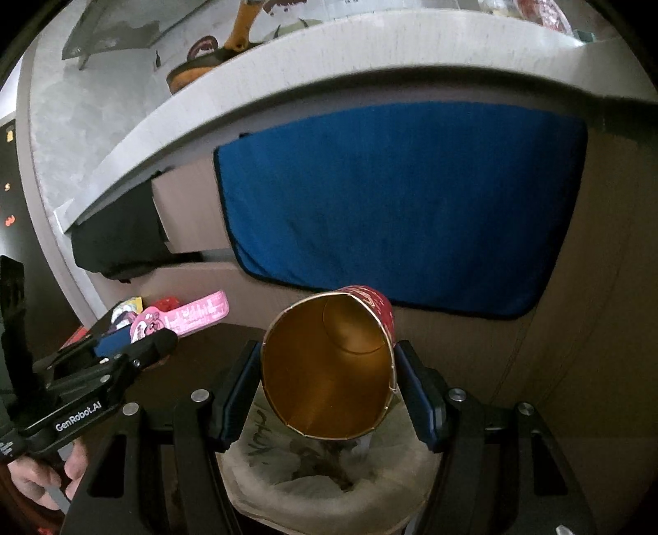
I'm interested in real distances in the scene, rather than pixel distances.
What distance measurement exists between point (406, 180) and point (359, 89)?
92 millimetres

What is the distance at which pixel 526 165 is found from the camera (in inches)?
5.74

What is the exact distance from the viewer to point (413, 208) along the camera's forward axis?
0.678 ft

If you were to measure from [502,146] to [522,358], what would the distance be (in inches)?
10.73

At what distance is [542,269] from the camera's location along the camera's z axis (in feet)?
0.604

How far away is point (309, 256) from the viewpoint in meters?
0.272

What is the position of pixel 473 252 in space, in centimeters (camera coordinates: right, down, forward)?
(13.6, -2.4, 20.7)

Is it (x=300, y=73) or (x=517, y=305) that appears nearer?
(x=300, y=73)

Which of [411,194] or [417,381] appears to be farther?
[411,194]

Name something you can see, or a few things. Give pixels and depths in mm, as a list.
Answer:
- red paper cup (329, 366): 138 mm

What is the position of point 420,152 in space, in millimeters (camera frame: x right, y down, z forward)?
(75, -103, 178)

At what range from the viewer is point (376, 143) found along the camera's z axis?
18.6 centimetres

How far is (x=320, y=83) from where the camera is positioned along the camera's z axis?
161 mm

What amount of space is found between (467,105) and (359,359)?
0.206 metres

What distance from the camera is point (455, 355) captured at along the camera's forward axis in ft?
0.957

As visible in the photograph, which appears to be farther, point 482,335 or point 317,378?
point 482,335

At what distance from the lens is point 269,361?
0.364 feet

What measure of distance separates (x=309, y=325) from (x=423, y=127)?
173mm
